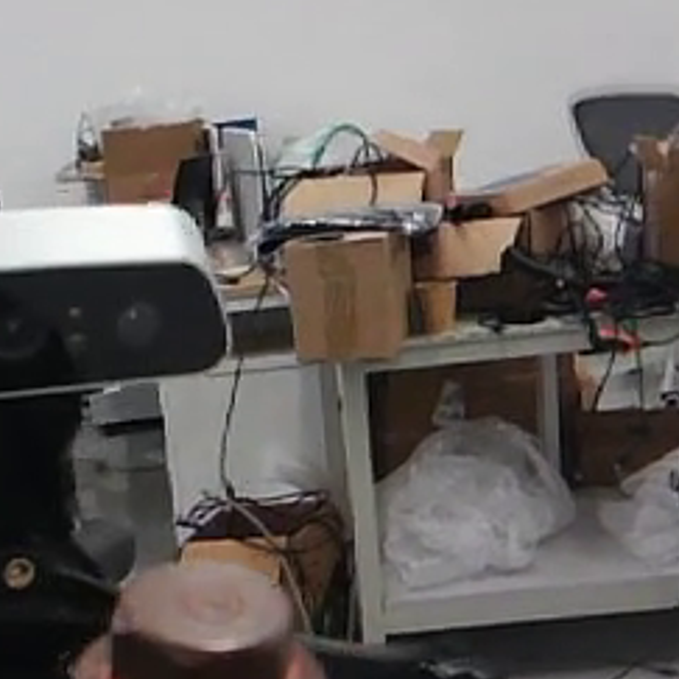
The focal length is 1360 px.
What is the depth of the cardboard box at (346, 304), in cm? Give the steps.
Real span ≈ 18.9 cm
Endpoints: (346, 236), (346, 359)
Span in pixels = 359 − 236 = 123 px
Depth = focal length × real span ÷ span in pixels = 1360 × 18.9 ÷ 123 = 209.0 cm
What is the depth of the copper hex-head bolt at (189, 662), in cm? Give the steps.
Real span ≈ 1.8 cm
Endpoints: (82, 662), (314, 662)
Span in pixels = 314 − 82 = 232 px
Depth = focal length × real span ÷ span in pixels = 1360 × 1.8 ÷ 232 = 10.6 cm
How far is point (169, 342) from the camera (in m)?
0.193
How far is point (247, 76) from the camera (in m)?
3.557
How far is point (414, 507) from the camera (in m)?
2.384
